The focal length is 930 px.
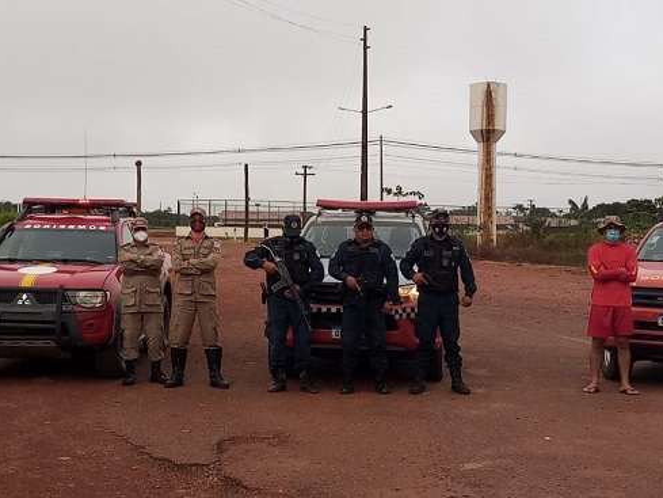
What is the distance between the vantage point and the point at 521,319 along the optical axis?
1637 cm

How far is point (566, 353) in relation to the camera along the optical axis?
39.9 ft

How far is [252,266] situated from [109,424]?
2.22 metres

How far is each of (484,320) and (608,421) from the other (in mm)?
7947

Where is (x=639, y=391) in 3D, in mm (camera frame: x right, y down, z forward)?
(3070, 1422, 9400)

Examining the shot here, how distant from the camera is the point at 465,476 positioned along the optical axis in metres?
6.15

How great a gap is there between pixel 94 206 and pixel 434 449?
5.69 m

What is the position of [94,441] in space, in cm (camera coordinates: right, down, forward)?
(-177, 143, 687)

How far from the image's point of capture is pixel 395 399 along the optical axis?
8.76m

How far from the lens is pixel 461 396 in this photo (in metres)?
8.94

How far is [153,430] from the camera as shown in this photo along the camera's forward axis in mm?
7261

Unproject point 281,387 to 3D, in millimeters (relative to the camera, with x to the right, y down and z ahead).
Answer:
(-488, 1343, 9020)

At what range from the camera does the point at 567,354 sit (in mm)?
12025

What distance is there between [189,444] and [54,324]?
8.44 ft

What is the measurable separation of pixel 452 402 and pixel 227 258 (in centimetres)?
2579

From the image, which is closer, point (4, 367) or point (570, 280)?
point (4, 367)

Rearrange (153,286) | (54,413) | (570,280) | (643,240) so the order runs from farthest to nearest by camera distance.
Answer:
(570,280) → (643,240) → (153,286) → (54,413)

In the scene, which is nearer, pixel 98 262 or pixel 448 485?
pixel 448 485

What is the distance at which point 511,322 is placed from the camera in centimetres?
1589

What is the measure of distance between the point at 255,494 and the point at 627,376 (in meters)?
5.01

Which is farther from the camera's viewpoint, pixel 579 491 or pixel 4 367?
pixel 4 367

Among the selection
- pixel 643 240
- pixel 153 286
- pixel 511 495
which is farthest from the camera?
pixel 643 240

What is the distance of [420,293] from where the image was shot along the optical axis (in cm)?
911
